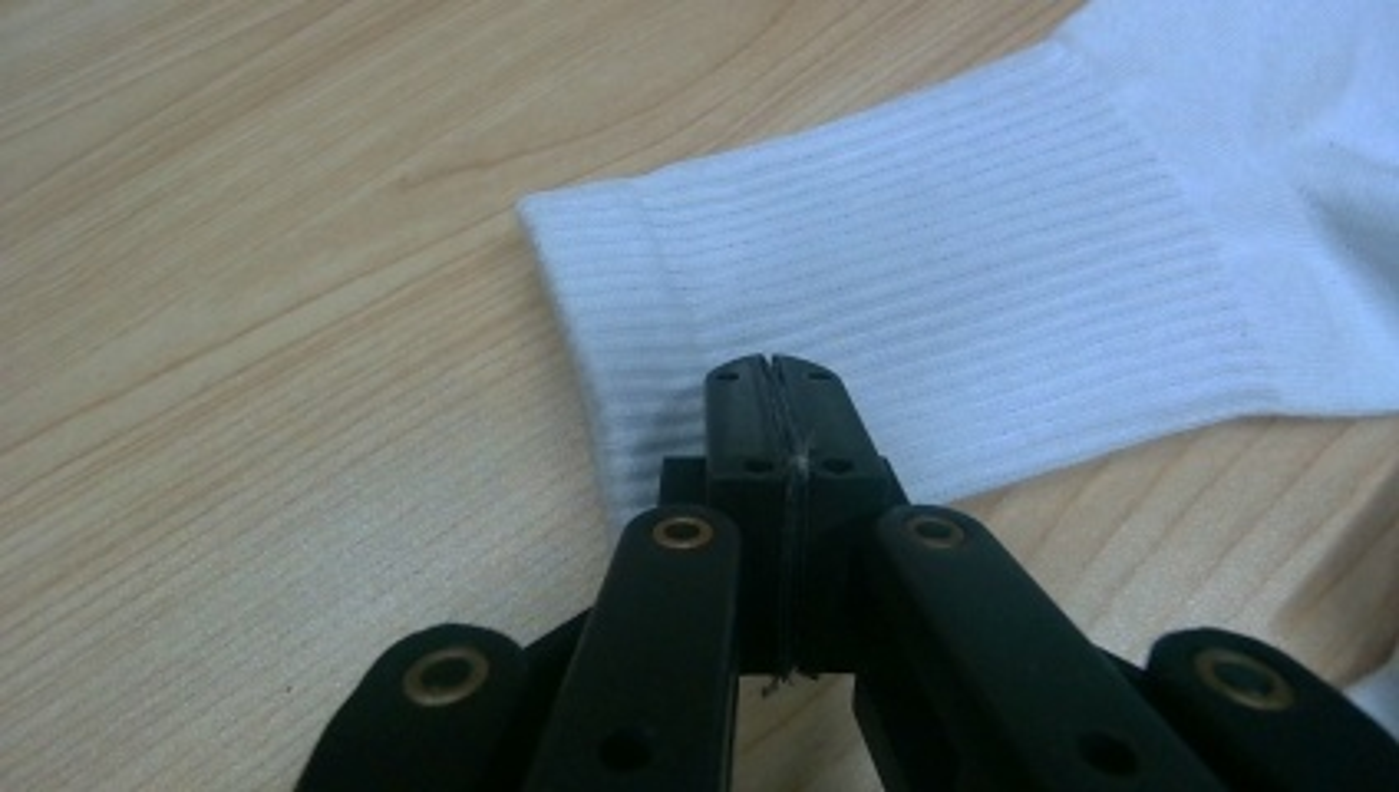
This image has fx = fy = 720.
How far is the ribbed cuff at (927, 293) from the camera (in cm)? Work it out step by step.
Real size ≈ 9.2 cm
Endpoints: (590, 394), (1193, 214)
Size in the image = √((1193 - 590)² + (394 - 214)²) = 629 px
Distance from the camera = focal length · real size / size in the image = 720 · 9.2 / 629 = 10.5 cm
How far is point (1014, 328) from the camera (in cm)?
10.0
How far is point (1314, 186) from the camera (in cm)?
10.6
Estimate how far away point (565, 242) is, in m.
0.107
